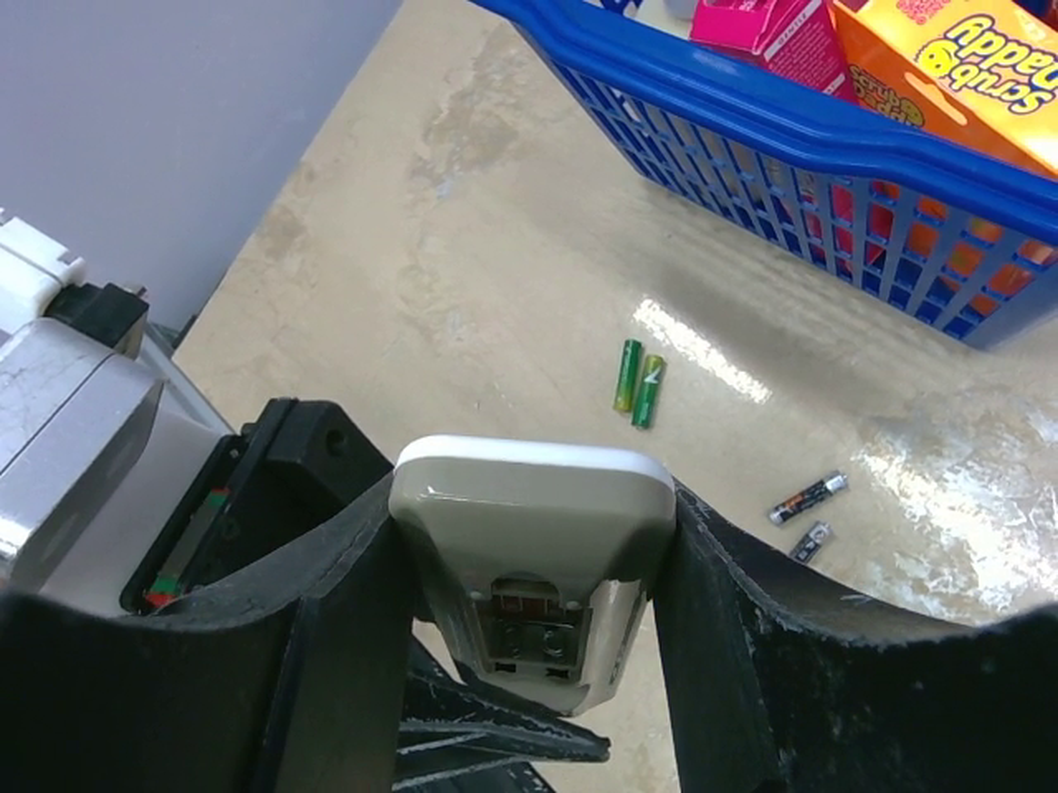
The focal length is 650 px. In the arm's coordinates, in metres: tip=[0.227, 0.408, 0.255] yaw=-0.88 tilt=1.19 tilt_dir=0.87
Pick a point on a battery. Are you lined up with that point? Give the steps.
Battery: at (835, 479)
Spot straight below the gripper: (535, 484)
Error right in the image ≈ 0.063 m
Error up in the image ≈ 0.031 m
Image right, in the arm's axes = (cos(yaw), sin(yaw)) = (cos(-0.88), sin(-0.88)) = (0.637, -0.771)
Image up, in the arm's axes = (-sin(yaw), cos(yaw)) = (0.771, 0.637)
Move = error right * image right + error up * image up = 0.063 * (0.637, -0.771) + 0.031 * (0.771, 0.637) = (0.064, -0.029) m
New position = tip + move = (0.227, 0.408) + (0.064, -0.029) = (0.291, 0.379) m
Distance to move = sqrt(0.064^2 + (-0.029)^2) = 0.070 m
Lined up (within 0.02 m)? 0.070 >= 0.02, so no
